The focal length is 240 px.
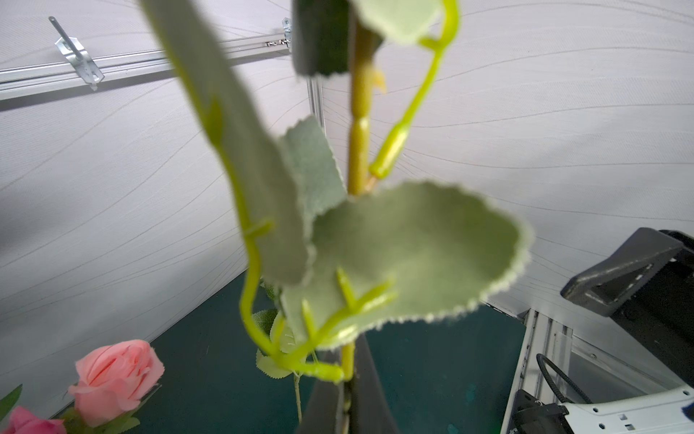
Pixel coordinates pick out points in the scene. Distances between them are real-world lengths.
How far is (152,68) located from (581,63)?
719 mm

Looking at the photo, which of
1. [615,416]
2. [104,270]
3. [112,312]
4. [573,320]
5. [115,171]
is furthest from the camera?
[573,320]

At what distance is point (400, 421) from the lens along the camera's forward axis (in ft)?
1.589

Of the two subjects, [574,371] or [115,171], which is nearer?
[115,171]

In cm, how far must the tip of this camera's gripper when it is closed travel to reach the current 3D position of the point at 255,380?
59.0

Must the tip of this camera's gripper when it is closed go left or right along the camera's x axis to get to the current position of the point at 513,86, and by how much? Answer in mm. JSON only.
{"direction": "right", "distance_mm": 323}

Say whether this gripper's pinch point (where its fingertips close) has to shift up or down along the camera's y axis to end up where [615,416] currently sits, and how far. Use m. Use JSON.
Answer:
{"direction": "down", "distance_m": 0.222}

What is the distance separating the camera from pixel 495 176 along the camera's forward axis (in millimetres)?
553

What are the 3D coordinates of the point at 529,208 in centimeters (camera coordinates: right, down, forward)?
(41.2, -0.2, 53.7)

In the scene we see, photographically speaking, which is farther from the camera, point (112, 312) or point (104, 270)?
point (112, 312)

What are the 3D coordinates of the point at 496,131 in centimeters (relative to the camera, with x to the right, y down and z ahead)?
(32.2, -15.4, 51.2)

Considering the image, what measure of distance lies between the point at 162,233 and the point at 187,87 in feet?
2.001

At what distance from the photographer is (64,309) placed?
1.495ft

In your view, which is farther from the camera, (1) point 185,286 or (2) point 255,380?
(1) point 185,286

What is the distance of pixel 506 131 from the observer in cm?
50.0

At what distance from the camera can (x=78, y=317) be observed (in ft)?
1.565

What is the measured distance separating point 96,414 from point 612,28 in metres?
0.726

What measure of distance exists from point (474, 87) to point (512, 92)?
0.231 feet

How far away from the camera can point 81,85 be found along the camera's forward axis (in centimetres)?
37.9

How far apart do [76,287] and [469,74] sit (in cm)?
86.1

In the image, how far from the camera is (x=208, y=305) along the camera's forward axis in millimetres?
697

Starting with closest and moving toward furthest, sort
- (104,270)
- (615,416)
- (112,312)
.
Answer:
1. (615,416)
2. (104,270)
3. (112,312)

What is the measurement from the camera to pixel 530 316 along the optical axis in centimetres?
62.5

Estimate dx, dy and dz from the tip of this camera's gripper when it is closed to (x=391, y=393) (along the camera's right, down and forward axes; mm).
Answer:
(103, 320, 426)

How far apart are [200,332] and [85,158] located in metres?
0.453

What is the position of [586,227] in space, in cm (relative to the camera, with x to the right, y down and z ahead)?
(48.6, 3.4, 48.5)

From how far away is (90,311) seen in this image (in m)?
0.490
